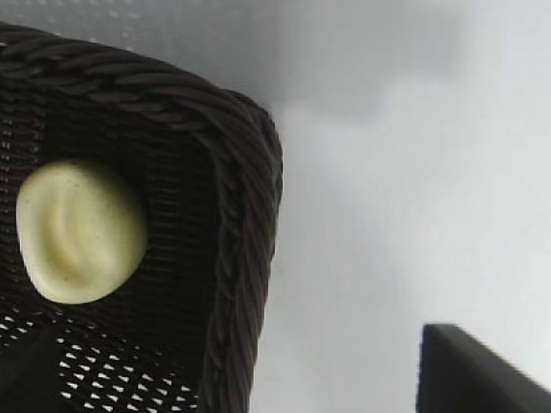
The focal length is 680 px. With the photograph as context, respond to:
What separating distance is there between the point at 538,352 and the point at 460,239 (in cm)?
5.4

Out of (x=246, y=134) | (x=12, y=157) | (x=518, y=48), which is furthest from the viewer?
(x=12, y=157)

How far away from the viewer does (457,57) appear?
0.269m

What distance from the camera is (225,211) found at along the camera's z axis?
20.0 centimetres

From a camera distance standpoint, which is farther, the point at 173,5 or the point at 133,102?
the point at 173,5

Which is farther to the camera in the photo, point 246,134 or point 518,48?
point 518,48

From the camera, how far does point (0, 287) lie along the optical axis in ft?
1.170

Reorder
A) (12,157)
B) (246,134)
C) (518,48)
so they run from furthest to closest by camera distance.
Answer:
(12,157), (518,48), (246,134)

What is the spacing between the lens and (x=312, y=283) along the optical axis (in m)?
0.304

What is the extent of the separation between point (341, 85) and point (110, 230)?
0.379 ft

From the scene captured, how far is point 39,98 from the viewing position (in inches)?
12.87

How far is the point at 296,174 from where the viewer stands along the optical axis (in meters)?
0.297

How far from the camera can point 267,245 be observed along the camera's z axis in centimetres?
20.4

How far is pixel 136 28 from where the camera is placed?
30.7 cm

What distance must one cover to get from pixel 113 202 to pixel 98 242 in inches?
0.75

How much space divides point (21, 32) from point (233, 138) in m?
0.076

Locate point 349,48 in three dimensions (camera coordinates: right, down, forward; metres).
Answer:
(0.030, -0.064, 0.280)

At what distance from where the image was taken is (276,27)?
0.943 ft

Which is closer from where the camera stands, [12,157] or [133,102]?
[133,102]

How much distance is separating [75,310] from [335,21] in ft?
0.630

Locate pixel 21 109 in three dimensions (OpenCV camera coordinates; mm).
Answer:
(-126, -48, 330)

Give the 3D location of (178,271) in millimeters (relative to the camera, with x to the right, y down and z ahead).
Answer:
(-46, 31, 322)

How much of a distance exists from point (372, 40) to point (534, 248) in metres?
0.103
